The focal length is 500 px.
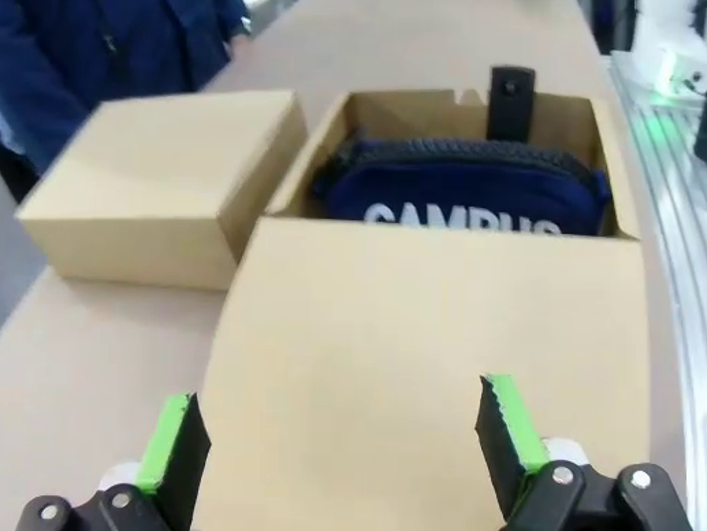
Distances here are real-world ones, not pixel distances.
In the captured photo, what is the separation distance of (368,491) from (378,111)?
1.132ft

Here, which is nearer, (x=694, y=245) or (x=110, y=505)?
(x=110, y=505)

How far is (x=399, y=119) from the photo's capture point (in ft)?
1.499

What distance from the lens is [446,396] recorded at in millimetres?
237

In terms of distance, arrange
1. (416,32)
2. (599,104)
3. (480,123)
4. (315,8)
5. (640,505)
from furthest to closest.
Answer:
(315,8) → (416,32) → (480,123) → (599,104) → (640,505)

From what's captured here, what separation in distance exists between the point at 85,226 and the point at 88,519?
1.125ft

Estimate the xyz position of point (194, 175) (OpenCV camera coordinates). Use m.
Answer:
(-0.124, -0.070, 0.370)

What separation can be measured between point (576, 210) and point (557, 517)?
0.917ft

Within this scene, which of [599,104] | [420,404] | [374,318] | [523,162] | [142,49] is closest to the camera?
[420,404]

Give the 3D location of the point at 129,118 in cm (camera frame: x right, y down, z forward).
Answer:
(-23.4, -15.5, 46.7)

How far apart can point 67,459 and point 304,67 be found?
599 millimetres

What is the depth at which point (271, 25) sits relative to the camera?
2.838 feet

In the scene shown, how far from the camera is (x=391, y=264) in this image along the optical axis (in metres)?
0.287

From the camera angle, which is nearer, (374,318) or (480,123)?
(374,318)

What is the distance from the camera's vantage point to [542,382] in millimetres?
229

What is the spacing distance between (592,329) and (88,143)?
0.481m

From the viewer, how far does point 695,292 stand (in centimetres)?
48.1

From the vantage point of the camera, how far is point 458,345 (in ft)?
0.821

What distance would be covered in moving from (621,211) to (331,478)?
0.229m

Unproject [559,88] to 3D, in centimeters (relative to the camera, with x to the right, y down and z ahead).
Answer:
(25.7, -21.8, 55.1)

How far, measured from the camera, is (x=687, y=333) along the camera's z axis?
0.449 m

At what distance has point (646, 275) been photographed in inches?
13.52

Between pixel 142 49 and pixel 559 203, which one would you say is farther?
pixel 142 49
